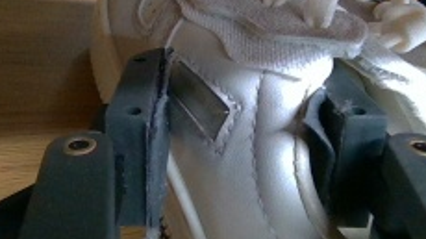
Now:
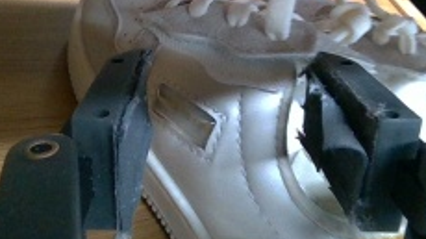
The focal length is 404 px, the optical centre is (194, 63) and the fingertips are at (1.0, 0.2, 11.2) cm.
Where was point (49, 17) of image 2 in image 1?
[38, 10]
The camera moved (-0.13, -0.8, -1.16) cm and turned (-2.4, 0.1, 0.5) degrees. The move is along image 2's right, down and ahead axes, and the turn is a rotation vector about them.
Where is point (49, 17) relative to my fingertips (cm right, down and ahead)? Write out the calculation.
In image 1: (38, 10)
Lens distortion: small
With the camera's turn undone = (38, 10) rotated by (2.4, -0.1, -0.5) degrees = (36, -6)
Disparity in y = -6 - 17 = -23 px
Pixels from centre = -6 - 63 = -69 px
Depth = (focal length * move down - pixels from centre * move ahead) / disparity = (404 * (-0.8) - (-69) * (-1.16)) / (-23) = (-323.2 - 80.04) / (-23) = -403.24 / (-23) = 17.5 cm
Right of the camera = (x - centre x) * depth / focal length = (49 - 194) * 17.5 / 404 = -6.3 cm
Down from the camera = (y - centre y) * depth / focal length = (17 - 63) * 17.5 / 404 = -2.0 cm
Offset = (right, down, depth) - fingertips = (-6.3, -2.0, 17.5) - (1.0, 0.2, 11.2) = (-7.3, -2.2, 6.3) cm
Is that point where the fingertips would close? no
